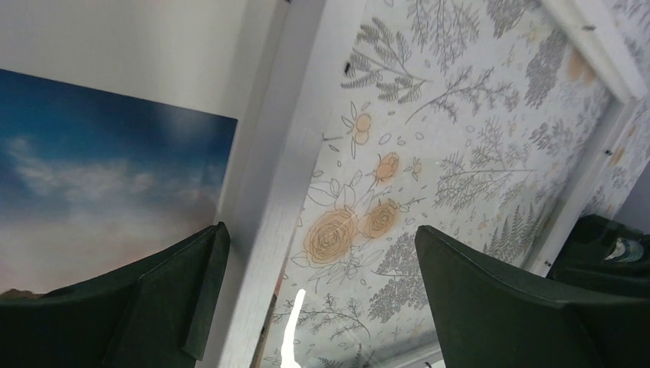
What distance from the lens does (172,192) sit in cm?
13.5

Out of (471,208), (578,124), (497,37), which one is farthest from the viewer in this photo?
(578,124)

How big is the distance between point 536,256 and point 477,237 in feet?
0.580

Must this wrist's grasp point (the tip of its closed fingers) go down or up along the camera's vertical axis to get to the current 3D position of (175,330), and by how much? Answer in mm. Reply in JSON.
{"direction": "down", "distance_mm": 24}

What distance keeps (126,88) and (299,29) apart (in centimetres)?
6.6

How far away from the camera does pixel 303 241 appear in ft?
0.630

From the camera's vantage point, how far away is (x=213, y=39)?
12.2 cm

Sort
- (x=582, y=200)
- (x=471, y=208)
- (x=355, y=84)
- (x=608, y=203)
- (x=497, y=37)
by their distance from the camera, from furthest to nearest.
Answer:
(x=608, y=203) > (x=582, y=200) > (x=471, y=208) > (x=497, y=37) > (x=355, y=84)

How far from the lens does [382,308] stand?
0.898 feet

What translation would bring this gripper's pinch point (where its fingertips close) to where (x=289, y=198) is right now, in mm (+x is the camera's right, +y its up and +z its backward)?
(-13, 14, 11)

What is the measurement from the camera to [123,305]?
0.235 feet

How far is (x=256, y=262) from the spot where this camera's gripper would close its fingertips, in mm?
32

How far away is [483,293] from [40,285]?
0.499ft

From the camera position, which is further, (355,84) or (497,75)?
(497,75)

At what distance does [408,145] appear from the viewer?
0.211m

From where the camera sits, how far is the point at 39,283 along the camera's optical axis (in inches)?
4.75

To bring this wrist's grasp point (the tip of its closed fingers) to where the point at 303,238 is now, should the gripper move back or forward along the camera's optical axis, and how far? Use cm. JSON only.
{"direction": "forward", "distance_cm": 4.2}

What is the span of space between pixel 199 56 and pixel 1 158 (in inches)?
2.74

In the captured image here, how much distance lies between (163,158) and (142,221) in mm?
28

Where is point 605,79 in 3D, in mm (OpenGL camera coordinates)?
(268, 104, -312)

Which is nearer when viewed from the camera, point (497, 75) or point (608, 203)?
point (497, 75)

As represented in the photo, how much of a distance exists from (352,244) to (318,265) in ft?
0.088

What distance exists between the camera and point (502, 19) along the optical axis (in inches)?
8.46

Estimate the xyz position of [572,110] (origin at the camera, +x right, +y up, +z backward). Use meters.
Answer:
(0.254, 0.079, -0.336)

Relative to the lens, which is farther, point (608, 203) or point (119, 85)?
point (608, 203)

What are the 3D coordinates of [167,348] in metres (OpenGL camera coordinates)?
(-0.045, -0.045, -0.092)

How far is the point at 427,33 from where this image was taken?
0.183 m
